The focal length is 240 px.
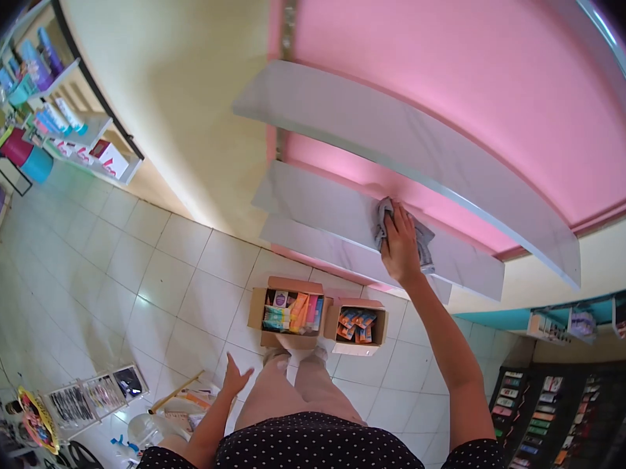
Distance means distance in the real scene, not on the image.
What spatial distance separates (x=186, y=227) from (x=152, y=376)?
0.896 m

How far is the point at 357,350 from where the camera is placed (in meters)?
1.045

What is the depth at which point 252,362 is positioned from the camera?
1066mm

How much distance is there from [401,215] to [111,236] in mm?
1587

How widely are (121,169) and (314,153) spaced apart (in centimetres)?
67.1

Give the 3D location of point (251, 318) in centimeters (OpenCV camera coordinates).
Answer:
(-29.5, 40.6, 108.8)

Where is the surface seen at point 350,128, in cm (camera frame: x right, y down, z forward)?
(3.6, -10.2, 21.5)

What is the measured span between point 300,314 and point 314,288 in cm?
16.6

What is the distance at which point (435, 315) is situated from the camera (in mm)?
346

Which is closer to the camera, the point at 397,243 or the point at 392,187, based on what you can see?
the point at 397,243

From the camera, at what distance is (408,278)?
39.4cm

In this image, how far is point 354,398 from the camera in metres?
1.124

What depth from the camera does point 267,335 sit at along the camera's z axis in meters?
1.034

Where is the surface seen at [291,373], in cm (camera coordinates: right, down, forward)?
(-9.9, 64.9, 98.7)

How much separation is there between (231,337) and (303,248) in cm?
75.5

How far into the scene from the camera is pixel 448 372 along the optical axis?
276 mm

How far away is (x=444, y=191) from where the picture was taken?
21.4cm

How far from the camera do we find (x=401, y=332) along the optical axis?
1248mm

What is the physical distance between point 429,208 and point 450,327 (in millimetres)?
255
